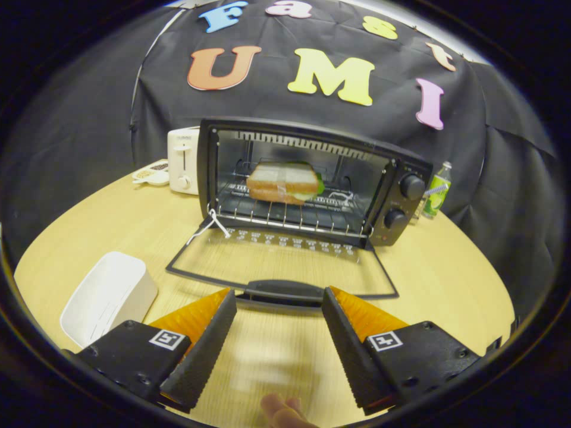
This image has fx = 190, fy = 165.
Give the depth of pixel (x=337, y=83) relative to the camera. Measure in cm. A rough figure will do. 56 cm
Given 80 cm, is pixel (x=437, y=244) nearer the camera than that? yes
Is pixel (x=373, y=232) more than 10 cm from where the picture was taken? yes
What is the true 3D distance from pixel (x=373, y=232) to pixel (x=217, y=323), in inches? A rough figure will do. 10 in
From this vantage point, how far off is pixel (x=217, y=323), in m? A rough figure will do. 0.09 m
